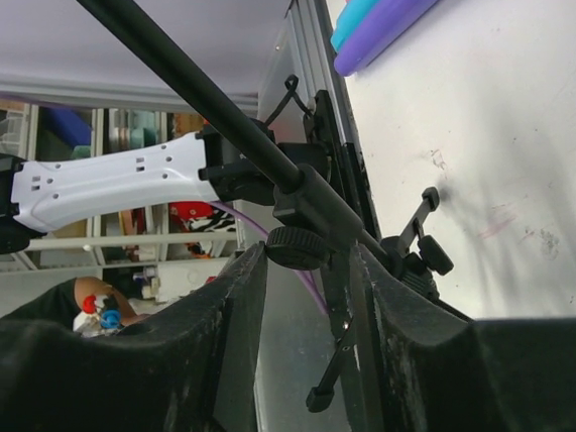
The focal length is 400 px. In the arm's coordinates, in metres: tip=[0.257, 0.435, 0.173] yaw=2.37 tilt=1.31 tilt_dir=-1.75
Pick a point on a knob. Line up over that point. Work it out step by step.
Knob: at (294, 247)
Going straight down, the gripper lands at: (309, 251)
Error right in the image ~ 0.008 m, ignoring height (the point only appears left of the landing spot because of the viewpoint)
Error up in the image ~ 0.002 m
Image right, in the arm's axes = (cos(yaw), sin(yaw)) = (cos(2.37), sin(2.37)) = (-0.717, 0.697)
Image up, in the arm's axes = (-sin(yaw), cos(yaw)) = (-0.697, -0.717)
Move = error right * image right + error up * image up = 0.008 * (-0.717, 0.697) + 0.002 * (-0.697, -0.717) = (-0.007, 0.004) m
Target = tip + move = (0.257, 0.435) + (-0.007, 0.004) = (0.250, 0.439) m
Distance to move = sqrt((-0.007)**2 + 0.004**2) = 0.008 m
Lined up before moving (within 0.02 m)? 0.008 < 0.02, so yes
